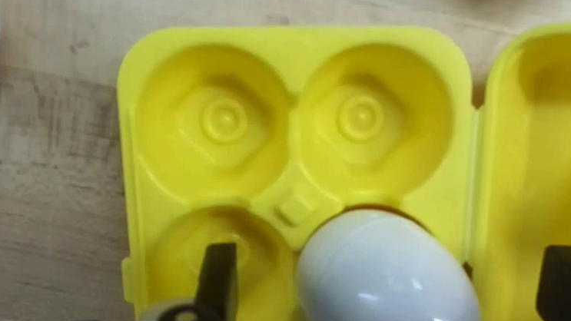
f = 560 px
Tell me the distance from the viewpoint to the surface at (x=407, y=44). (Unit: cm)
Estimated at 16.4 cm.

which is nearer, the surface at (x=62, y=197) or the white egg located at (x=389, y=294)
The white egg located at (x=389, y=294) is in front.

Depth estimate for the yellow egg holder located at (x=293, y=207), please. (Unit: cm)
Somewhere near 16.7 cm.

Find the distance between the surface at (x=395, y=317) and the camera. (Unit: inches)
Maybe 5.8 in.

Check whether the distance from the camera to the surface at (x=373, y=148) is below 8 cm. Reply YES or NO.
NO

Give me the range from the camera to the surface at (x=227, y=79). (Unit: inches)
It's 7.3 in away.

